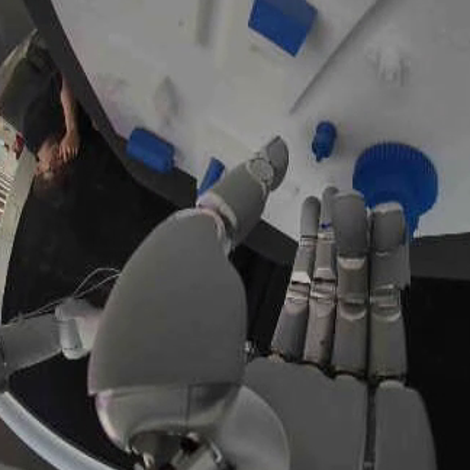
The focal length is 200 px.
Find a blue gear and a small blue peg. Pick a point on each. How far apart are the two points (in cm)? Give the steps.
Blue gear: pixel (390, 179), depth ≈ 10.7 cm
Small blue peg: pixel (325, 138), depth ≈ 11.4 cm
Difference in the image plane ≈ 4.6 cm
Depth difference = 11.4 − 10.7 = 0.7 cm
Distance = √(difference in the image plane² + depth difference²) = √(4.6² + 0.7²) = 4.7 cm
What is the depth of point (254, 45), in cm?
8.4
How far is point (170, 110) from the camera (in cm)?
16.8
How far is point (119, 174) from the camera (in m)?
1.08
